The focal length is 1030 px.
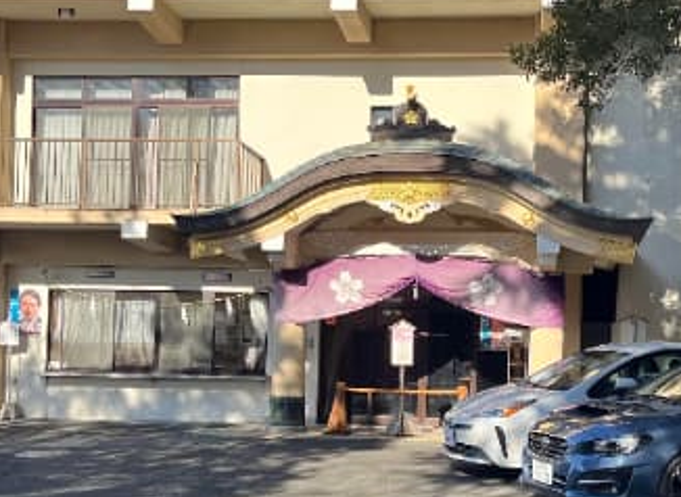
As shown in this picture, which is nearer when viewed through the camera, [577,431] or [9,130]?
[577,431]

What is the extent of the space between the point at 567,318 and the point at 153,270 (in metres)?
6.92

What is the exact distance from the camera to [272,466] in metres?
12.0

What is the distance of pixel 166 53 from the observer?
17.9 meters

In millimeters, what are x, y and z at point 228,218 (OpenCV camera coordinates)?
(-1573, -425, 15040)

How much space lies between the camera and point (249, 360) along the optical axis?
17.2 m

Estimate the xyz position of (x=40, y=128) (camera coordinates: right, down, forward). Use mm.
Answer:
(-5050, -2026, 18392)

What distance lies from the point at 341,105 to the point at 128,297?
4.81 meters

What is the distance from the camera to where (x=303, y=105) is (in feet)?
57.3

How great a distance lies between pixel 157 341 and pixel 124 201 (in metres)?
2.37

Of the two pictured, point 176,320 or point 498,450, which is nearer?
point 498,450

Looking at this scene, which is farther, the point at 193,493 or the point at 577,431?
the point at 193,493

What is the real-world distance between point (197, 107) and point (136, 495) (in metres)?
9.19

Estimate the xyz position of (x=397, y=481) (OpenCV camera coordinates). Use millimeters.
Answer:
(602, 2455, 10765)

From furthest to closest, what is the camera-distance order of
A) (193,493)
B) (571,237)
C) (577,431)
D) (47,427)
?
(47,427) → (571,237) → (193,493) → (577,431)

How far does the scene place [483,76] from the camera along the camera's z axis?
55.4 feet

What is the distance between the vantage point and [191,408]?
17307 millimetres

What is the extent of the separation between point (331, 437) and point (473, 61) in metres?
6.52

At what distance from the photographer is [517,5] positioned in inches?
635

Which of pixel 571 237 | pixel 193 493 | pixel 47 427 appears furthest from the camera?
pixel 47 427

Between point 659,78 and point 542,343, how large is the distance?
4.76 m

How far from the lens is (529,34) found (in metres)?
16.6

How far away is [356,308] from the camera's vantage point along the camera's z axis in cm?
1529
